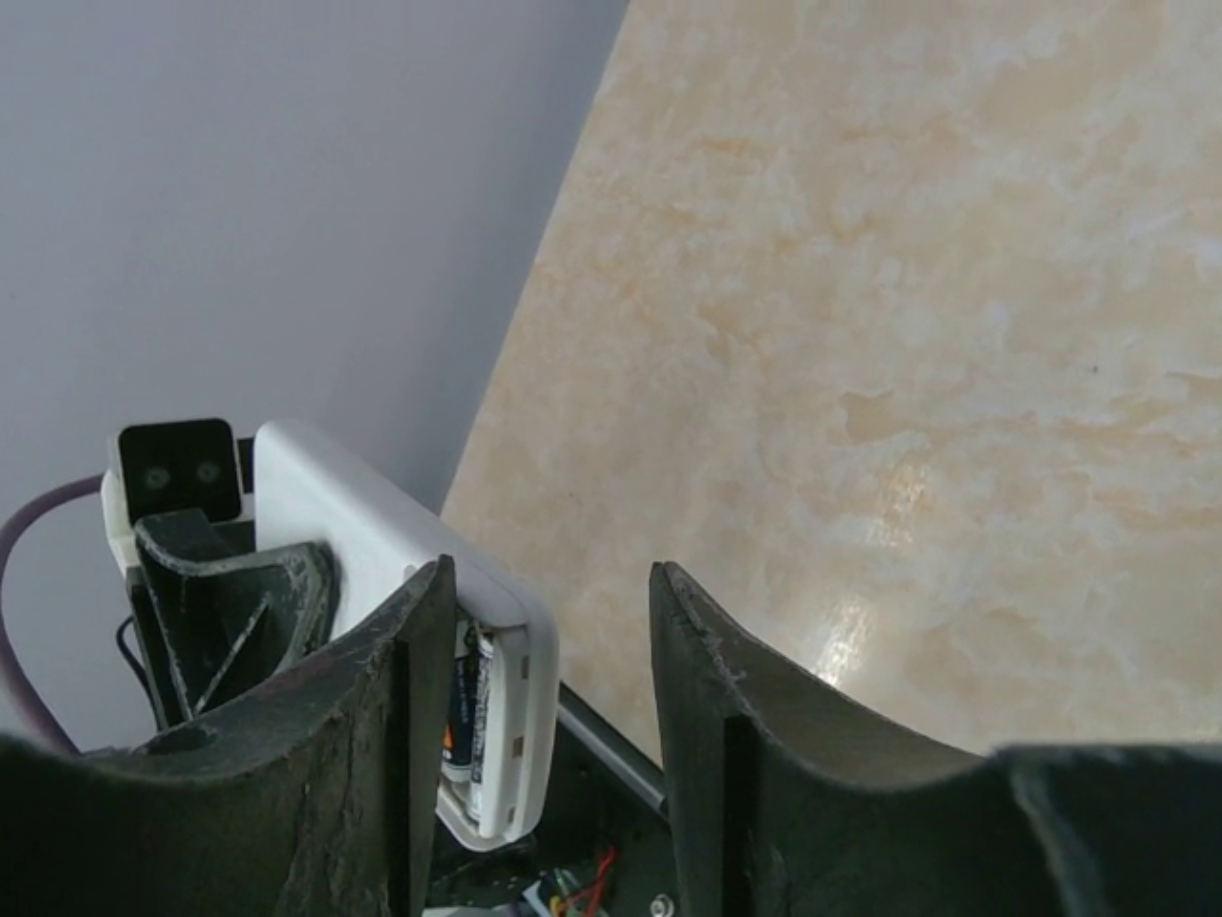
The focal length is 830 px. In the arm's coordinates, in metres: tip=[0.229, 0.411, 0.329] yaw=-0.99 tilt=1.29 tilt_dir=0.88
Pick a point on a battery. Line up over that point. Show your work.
Battery: pixel (470, 679)
Going straight down, the gripper lands at: (1058, 657)
Offset right in the picture: about -0.017 m
Offset up in the picture: about -0.017 m
Picture right, in the arm's axes = (cos(yaw), sin(yaw)) = (cos(-0.99), sin(-0.99)) = (0.549, -0.836)
Picture up, in the arm's axes = (-sin(yaw), cos(yaw)) = (0.836, 0.549)
Move = offset right * picture right + offset up * picture up = -0.017 * (0.549, -0.836) + (-0.017) * (0.836, 0.549) = (-0.024, 0.005) m
Target = tip + move = (0.229, 0.411) + (-0.024, 0.005) = (0.205, 0.416) m
Length of the move = sqrt((-0.024)^2 + 0.005^2) = 0.025 m
Lined up before moving (within 0.02 m)? 0.025 >= 0.02, so no
